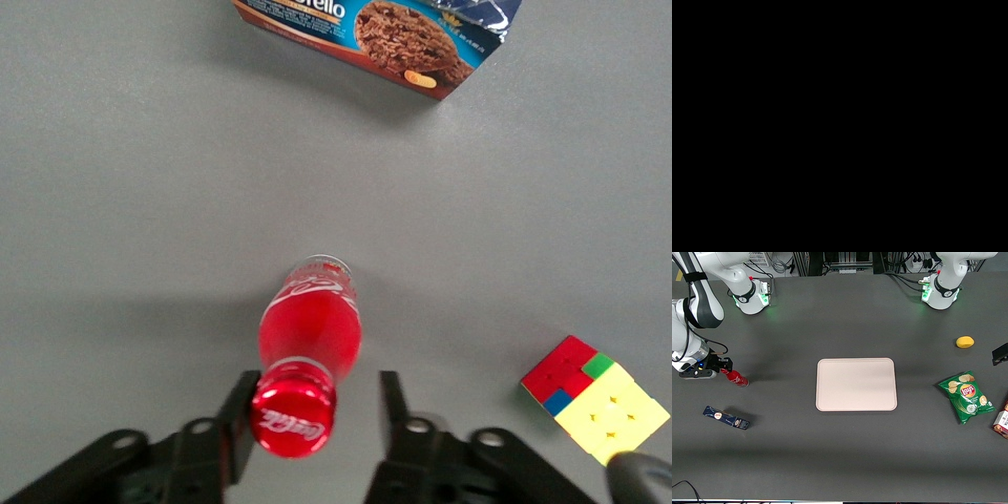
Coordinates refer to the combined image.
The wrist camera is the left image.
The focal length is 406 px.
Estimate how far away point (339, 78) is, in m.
0.287
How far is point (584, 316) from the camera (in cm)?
31.3
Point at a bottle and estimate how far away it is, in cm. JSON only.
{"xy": [308, 347], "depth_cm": 15.1}
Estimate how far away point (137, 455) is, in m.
0.100
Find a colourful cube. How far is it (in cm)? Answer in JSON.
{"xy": [594, 397], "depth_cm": 26.4}
